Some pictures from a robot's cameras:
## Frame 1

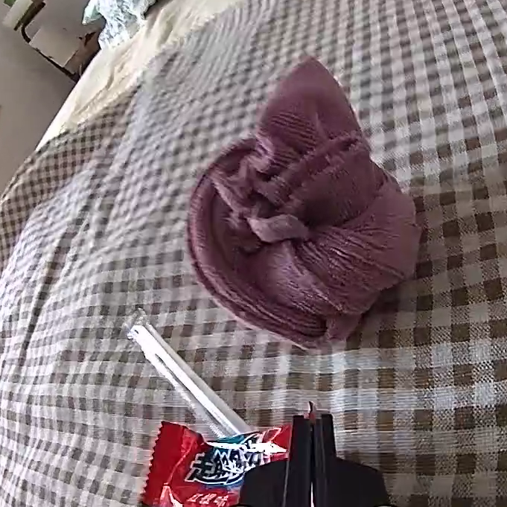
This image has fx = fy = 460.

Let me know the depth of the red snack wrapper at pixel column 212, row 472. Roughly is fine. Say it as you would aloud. One hundred forty-two millimetres.
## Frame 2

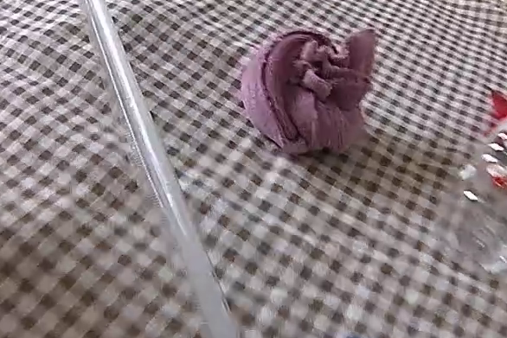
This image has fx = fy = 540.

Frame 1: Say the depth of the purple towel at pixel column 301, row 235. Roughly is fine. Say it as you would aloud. One hundred thirty-six millimetres.
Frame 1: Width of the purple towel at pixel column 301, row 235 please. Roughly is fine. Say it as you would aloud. Sixty-nine millimetres.
